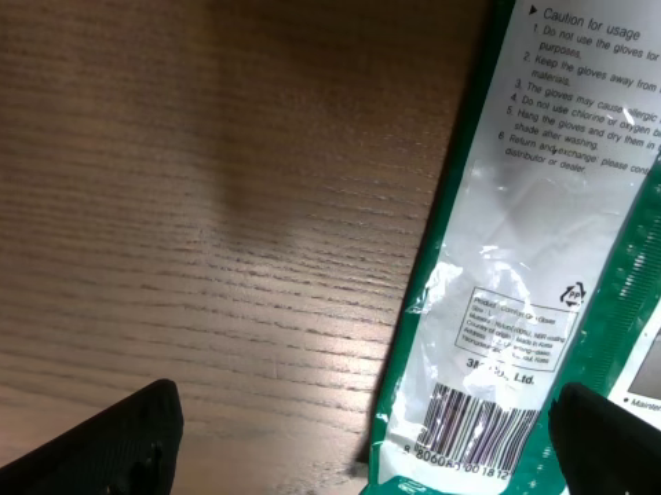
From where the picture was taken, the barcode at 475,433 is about 152 millimetres away.
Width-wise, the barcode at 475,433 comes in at 34 millimetres.
